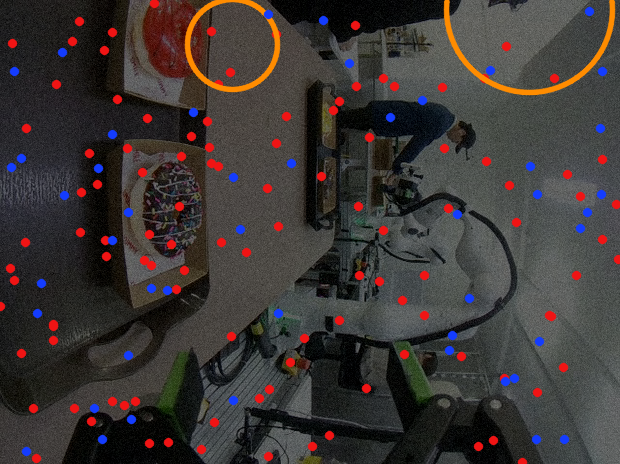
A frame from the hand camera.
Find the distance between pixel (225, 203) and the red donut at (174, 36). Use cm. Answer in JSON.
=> {"value_cm": 26}
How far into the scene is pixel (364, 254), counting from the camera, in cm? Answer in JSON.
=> {"value_cm": 284}
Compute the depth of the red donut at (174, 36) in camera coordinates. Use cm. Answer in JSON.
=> {"value_cm": 28}
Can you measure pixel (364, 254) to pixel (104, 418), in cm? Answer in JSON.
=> {"value_cm": 280}
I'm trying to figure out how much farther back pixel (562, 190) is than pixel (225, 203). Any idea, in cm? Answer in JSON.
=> {"value_cm": 220}
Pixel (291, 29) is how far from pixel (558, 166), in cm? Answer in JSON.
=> {"value_cm": 322}
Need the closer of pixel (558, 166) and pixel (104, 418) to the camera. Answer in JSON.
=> {"value": "pixel (104, 418)"}
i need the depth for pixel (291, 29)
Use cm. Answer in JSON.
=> {"value_cm": 68}
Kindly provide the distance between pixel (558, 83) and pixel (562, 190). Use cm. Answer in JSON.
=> {"value_cm": 108}
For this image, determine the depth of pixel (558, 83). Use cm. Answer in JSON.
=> {"value_cm": 261}
